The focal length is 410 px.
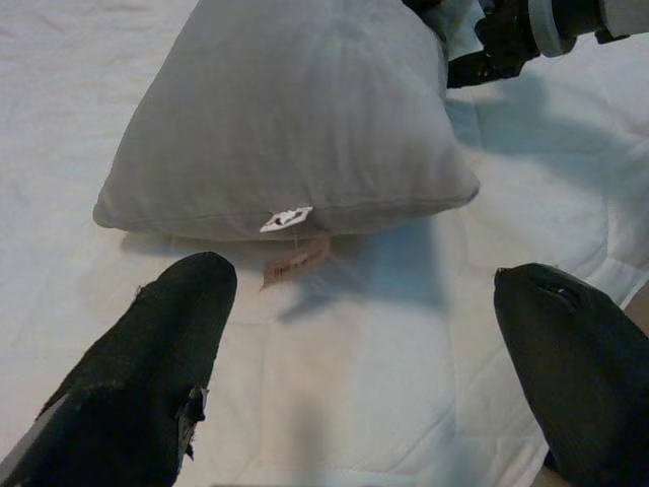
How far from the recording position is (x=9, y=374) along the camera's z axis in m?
0.284

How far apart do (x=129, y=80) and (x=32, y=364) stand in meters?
0.332

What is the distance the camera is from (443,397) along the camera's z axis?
0.267 meters

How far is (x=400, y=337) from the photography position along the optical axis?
0.276 meters

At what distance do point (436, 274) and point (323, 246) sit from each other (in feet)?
0.275

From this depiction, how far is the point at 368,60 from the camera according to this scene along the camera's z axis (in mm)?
224

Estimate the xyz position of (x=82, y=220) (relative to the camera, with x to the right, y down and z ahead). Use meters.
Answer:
(-0.214, -0.020, 0.358)

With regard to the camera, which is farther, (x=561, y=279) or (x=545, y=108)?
(x=545, y=108)

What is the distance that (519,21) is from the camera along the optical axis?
0.280 metres

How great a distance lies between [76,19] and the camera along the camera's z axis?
22.64 inches

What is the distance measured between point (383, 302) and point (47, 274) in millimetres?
267

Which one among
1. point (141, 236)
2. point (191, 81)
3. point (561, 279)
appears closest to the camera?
point (561, 279)

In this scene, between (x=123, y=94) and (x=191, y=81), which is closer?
(x=191, y=81)

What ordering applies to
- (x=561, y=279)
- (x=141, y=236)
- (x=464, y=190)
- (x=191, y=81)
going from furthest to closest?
(x=141, y=236), (x=191, y=81), (x=464, y=190), (x=561, y=279)

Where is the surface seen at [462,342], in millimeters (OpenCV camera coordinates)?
(90, 66, 279)

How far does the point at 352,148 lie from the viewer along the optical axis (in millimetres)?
217

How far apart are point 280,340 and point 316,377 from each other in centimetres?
3.5

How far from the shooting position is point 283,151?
22.9 cm

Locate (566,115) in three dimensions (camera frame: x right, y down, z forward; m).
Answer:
(0.216, -0.117, 0.376)

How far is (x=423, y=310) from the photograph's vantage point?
0.284 metres

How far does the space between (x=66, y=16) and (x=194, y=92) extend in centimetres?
50.0

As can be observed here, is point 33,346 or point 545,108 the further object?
point 545,108

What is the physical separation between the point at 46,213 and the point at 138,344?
379 mm
